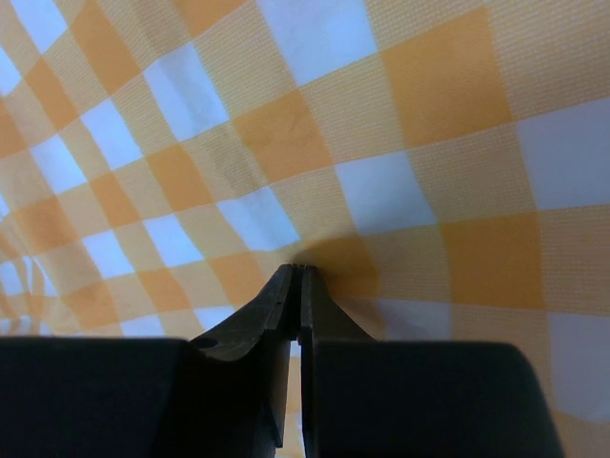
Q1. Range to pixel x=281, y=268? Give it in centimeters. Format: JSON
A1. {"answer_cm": 13.7}

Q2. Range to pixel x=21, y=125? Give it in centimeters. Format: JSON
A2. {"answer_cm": 17.4}

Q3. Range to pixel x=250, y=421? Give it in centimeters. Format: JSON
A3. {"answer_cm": 6.3}

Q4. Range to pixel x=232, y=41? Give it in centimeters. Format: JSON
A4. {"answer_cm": 10.8}

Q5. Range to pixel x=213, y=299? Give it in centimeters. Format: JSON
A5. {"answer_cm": 17.3}

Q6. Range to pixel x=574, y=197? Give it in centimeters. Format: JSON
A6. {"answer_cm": 8.4}

